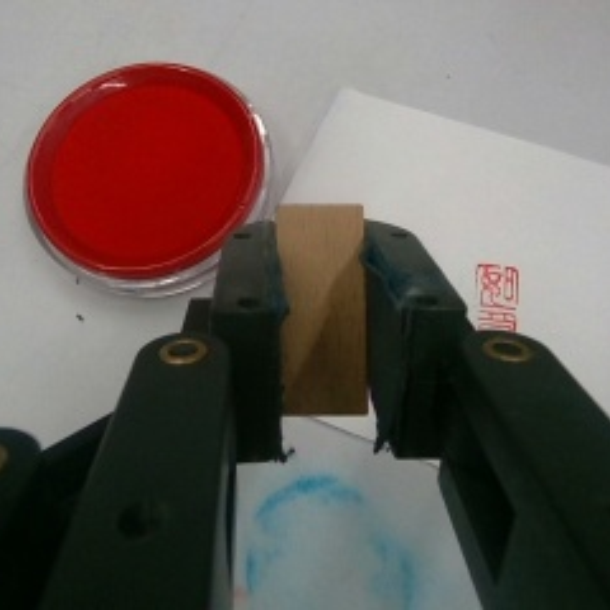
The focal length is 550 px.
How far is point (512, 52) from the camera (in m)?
0.194
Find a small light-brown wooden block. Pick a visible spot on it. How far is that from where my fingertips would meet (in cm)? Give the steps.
Where the fingertips would meet: pixel (311, 281), depth ≈ 10.8 cm
Small light-brown wooden block: pixel (318, 230), depth ≈ 10.1 cm
Ahead = object depth − fingertip depth = 10.1 − 10.8 = -0.7 cm
Right of the fingertips ≈ 0.1 cm
Down from the fingertips ≈ -0.9 cm
Total distance = √(ahead² + right² + down²) = √((-0.7)² + 0.1² + (-0.9)²) = 1.1 cm
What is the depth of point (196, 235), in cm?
16.7
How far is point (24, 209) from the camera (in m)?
0.187
